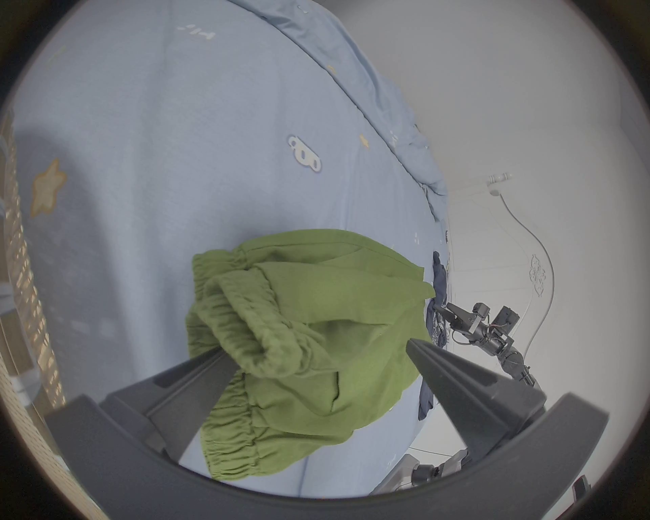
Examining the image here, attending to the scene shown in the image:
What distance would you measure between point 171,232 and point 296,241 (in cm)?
9.0

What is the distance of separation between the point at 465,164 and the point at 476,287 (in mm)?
986

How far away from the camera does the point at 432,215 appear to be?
770 millimetres

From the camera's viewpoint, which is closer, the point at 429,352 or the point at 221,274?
the point at 429,352

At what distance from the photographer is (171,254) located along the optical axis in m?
0.09

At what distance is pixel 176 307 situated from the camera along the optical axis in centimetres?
8.6

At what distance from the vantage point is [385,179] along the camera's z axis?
1.156 feet

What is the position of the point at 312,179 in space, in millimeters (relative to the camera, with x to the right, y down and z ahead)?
(-13, -91, 187)

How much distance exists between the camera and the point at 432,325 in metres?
0.55

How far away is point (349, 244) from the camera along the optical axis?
194 mm

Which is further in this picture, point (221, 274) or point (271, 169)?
point (271, 169)

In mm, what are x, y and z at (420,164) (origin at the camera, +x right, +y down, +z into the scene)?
(340, -340, 524)

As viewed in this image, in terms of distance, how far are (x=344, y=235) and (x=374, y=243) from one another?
71 millimetres

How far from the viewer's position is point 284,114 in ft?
0.54

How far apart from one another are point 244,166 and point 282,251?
80 mm

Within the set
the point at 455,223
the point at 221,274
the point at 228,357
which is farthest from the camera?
the point at 455,223

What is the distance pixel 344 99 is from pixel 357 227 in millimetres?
284

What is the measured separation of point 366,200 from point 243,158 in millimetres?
199

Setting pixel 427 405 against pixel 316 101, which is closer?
pixel 316 101

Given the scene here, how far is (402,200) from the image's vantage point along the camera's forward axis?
41.5cm

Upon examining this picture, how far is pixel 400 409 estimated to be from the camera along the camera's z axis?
32.0cm

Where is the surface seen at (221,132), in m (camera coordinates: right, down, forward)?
(-0.086, -0.106, 0.113)

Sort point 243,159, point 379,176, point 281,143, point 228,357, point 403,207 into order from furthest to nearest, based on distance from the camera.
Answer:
1. point 403,207
2. point 379,176
3. point 281,143
4. point 243,159
5. point 228,357
